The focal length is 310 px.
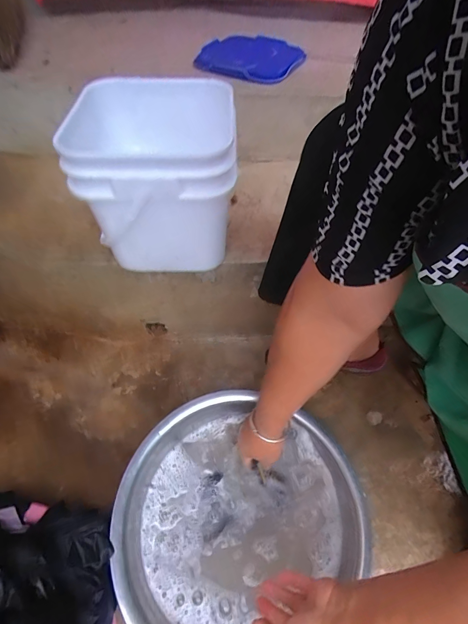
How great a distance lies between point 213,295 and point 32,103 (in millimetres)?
531

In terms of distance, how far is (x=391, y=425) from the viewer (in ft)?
1.959

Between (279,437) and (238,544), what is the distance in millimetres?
180

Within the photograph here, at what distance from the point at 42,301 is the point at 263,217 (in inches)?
18.80

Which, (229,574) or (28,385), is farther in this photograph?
(28,385)

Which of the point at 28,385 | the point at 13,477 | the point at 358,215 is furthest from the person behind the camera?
the point at 28,385

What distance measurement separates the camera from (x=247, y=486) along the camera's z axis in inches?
19.90

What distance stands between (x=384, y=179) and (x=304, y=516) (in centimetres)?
48.8

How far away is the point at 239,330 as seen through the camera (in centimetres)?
68.7

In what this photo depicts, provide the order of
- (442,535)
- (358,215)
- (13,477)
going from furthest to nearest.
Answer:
(13,477) → (442,535) → (358,215)

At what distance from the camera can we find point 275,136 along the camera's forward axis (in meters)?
0.651

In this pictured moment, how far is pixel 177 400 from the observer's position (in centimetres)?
65.7

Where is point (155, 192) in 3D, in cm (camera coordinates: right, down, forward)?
(-9.1, -13.8, 36.2)

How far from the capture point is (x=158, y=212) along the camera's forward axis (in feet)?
1.284

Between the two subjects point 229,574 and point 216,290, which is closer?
point 229,574

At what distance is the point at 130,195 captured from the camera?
0.366 m

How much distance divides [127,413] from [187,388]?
0.129 m

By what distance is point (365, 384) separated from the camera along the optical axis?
24.77 inches

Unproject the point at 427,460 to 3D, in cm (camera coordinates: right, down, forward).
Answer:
(34.1, 26.3, 55.5)

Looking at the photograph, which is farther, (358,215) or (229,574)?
(229,574)

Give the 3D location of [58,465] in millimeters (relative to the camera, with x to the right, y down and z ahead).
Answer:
(-320, 280, 575)

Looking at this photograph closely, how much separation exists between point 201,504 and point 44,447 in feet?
1.078

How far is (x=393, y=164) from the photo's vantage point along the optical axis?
0.610 ft
